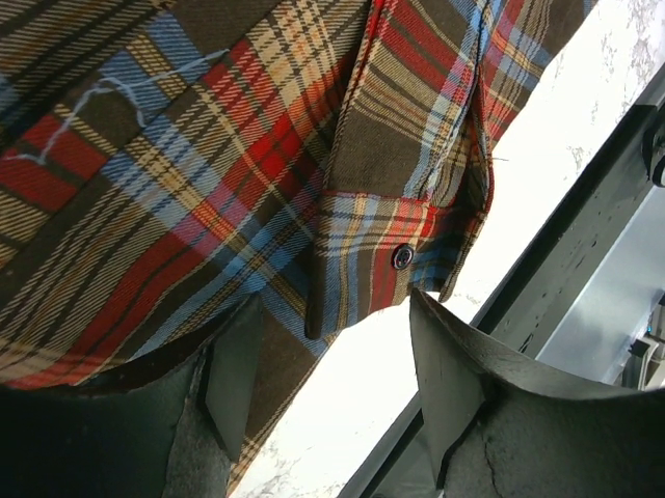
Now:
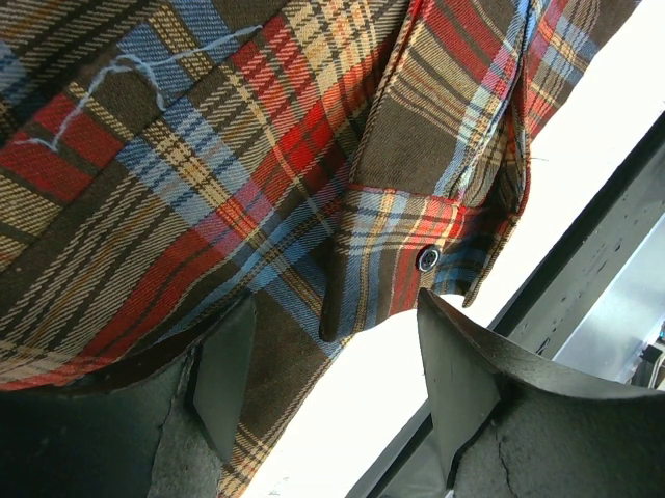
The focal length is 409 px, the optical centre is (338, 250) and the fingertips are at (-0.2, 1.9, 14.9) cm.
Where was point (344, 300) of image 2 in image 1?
[327, 299]
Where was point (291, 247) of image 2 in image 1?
[275, 254]
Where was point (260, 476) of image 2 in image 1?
[250, 474]
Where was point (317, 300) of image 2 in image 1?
[300, 300]
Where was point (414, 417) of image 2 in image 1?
[405, 411]
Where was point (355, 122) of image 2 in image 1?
[323, 132]
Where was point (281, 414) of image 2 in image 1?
[271, 414]
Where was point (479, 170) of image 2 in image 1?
[445, 172]
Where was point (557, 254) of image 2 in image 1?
[534, 251]
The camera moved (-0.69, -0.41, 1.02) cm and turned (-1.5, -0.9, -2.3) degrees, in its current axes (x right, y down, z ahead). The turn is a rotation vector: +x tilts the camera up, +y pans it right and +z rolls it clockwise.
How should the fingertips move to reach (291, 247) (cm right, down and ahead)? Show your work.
Match in image 1: (275, 254)
Lens distortion: small
Corrected for the turn = (275, 254) rotated by (1.5, 0.9, 2.3) degrees = (282, 241)
Parallax in x = 282 - 291 = -9 px, too small to triangulate
Estimated depth: about 13.9 cm
Right of the camera = (x - centre x) * depth / focal length = (291 - 338) * 13.9 / 409 = -1.6 cm
Down from the camera = (y - centre y) * depth / focal length = (247 - 250) * 13.9 / 409 = -0.1 cm
Offset = (right, down, depth) - fingertips = (-1.6, -0.1, 13.9) - (-0.2, 1.9, 14.9) = (-1.4, -2.0, -1.0) cm
Between the fingers? no
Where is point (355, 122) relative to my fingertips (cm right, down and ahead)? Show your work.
Match in image 1: (323, 132)
Lens distortion: small
Corrected for the turn = (323, 132) rotated by (1.5, 0.9, 2.3) degrees = (334, 120)
Parallax in x = 334 - 355 = -21 px
Pixels from centre = 334 - 338 = -4 px
Depth = (focal length * move right - pixels from centre * move ahead) / parallax = (409 * (-0.69) - (-4) * 1.02) / (-21) = (-282.21 - (-4.08)) / (-21) = -278.13 / (-21) = 13.2 cm
Right of the camera = (x - centre x) * depth / focal length = (355 - 338) * 13.2 / 409 = 0.5 cm
Down from the camera = (y - centre y) * depth / focal length = (122 - 250) * 13.2 / 409 = -4.1 cm
Offset = (right, down, depth) - fingertips = (0.5, -4.1, 13.2) - (-0.2, 1.9, 14.9) = (0.7, -6.0, -1.7) cm
Between the fingers? no
